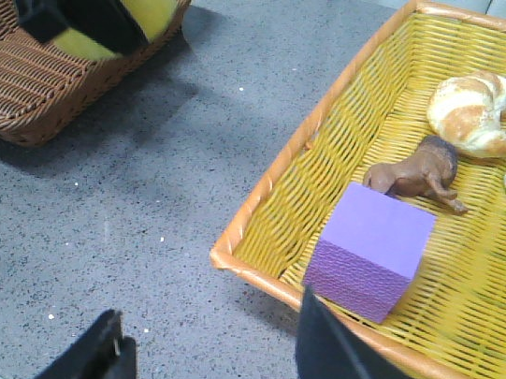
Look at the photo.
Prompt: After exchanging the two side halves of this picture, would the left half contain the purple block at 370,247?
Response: yes

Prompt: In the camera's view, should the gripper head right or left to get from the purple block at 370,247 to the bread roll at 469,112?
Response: right

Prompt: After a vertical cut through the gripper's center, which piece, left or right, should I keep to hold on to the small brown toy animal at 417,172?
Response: right

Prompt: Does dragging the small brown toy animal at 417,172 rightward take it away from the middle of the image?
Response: yes

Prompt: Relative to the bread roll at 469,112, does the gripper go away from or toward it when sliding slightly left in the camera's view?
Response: away from

